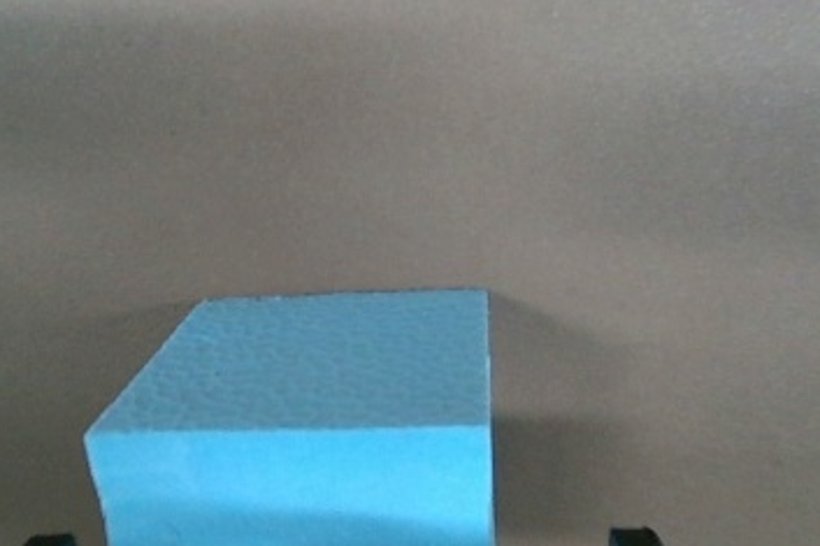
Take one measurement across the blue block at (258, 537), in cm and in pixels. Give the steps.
Actual size ≈ 5.5 cm
Edges: (111, 543), (492, 529)
Apparent size = √((492 - 111)² + (543 - 529)²) = 381 px
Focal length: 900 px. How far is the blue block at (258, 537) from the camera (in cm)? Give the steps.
Depth = focal length · actual size / apparent size = 900 · 5.5 / 381 = 13.0 cm
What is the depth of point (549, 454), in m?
0.190
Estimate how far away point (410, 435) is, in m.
0.124
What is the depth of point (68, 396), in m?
0.191
